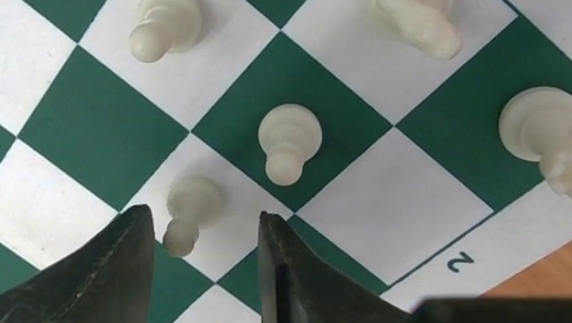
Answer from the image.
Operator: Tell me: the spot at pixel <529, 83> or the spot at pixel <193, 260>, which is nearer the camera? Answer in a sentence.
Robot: I'd say the spot at pixel <529, 83>.
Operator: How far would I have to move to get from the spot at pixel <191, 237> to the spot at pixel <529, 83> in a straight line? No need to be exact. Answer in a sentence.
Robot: I'd say 91mm.
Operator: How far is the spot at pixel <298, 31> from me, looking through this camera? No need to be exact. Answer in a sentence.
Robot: That's 131mm.
